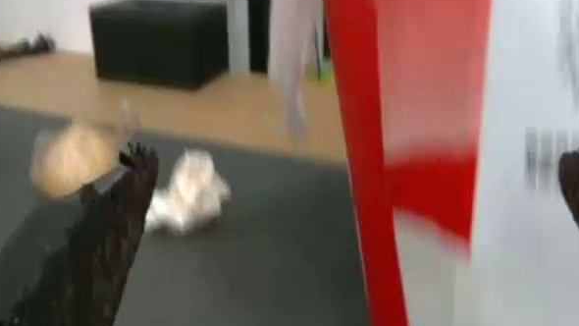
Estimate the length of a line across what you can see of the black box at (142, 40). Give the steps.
Real size ≈ 22.6 cm
Opposite edges: (92, 37), (227, 47)
Size in pixels = √((227 − 92)² + (47 − 37)²) = 135 px
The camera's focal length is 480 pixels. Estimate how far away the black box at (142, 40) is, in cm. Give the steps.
Distance = focal length × real size / size in pixels = 480 × 22.6 / 135 = 80.4 cm
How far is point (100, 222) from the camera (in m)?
0.09
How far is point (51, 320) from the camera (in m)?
0.08
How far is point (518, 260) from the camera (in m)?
0.17
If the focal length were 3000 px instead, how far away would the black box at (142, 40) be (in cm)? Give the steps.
Distance = focal length × real size / size in pixels = 3000 × 22.6 / 135 = 502.2 cm
